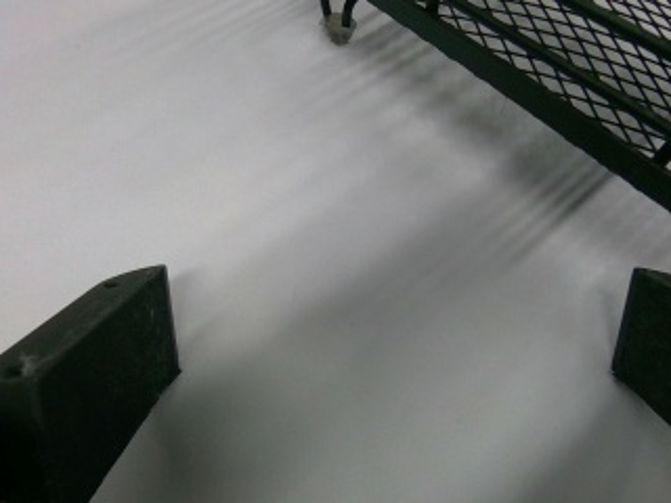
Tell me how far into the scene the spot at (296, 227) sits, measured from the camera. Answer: approximately 136 millimeters
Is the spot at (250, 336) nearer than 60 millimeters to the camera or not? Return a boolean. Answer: false
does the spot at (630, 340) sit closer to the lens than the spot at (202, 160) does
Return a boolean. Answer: true
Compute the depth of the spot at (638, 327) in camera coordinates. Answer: approximately 90 millimeters
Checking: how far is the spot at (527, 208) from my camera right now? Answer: approximately 139 millimeters
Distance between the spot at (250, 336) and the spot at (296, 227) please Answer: approximately 35 millimeters
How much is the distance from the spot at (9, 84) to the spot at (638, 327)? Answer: approximately 205 millimeters
